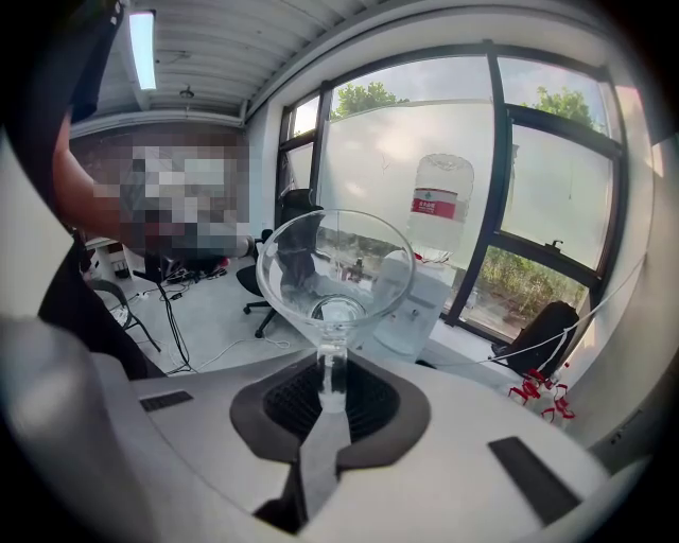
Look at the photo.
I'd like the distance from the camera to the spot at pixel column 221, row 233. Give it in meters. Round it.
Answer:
0.14 meters.
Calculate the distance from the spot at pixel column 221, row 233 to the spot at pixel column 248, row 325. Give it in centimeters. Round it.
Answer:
147 centimeters.
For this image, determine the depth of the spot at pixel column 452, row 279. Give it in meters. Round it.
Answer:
0.59 meters.
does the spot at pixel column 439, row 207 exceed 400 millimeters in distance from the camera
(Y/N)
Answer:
Y.
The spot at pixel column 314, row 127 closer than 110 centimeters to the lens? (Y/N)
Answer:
N.
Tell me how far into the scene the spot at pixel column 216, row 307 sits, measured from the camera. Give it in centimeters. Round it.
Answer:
143 centimeters.
